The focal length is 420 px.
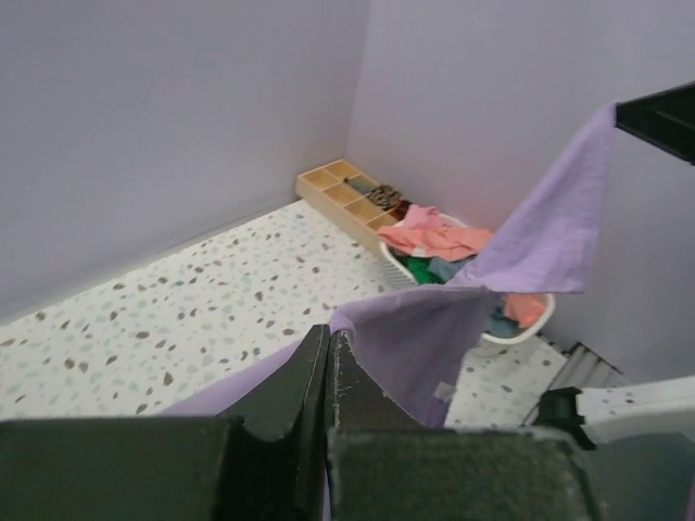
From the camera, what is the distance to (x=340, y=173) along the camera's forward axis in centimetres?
110.9

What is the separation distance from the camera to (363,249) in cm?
99.1

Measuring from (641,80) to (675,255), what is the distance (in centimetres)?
29.3

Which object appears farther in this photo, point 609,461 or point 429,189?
point 429,189

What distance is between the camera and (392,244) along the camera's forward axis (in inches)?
34.65

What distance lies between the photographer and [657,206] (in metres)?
0.70

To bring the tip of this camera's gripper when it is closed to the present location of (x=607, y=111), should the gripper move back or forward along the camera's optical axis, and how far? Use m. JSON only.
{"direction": "forward", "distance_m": 0.213}

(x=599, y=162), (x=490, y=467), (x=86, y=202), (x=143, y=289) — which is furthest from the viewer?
(x=143, y=289)

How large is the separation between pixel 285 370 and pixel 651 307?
0.87 metres

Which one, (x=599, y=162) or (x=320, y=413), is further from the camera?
(x=599, y=162)

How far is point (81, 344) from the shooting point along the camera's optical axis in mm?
698

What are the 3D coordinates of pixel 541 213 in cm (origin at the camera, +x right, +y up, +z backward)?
(16.2, 4.4, -36.6)

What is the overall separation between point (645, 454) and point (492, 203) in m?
0.55

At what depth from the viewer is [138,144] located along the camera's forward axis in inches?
28.16

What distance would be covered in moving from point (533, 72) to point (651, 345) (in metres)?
0.56

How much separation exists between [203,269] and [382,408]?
0.84m

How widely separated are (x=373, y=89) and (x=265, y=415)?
1.04 m

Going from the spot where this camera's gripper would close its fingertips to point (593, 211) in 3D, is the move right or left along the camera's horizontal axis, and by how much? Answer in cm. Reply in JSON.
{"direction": "right", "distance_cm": 21.0}

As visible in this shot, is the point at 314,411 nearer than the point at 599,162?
Yes

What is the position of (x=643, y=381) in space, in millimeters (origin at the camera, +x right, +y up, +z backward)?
(573, -233, -830)

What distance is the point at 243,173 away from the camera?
0.93 meters

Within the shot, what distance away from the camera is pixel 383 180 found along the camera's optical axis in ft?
3.62

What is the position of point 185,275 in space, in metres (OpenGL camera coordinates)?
(-0.338, -0.022, -0.842)

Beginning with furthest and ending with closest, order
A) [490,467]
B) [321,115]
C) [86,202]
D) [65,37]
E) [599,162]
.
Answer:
[321,115] > [86,202] > [65,37] > [599,162] > [490,467]

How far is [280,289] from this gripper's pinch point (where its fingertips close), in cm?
72.7

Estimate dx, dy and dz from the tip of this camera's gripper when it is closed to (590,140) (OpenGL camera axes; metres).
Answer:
(0.209, 0.129, -0.208)

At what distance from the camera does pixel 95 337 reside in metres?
0.71
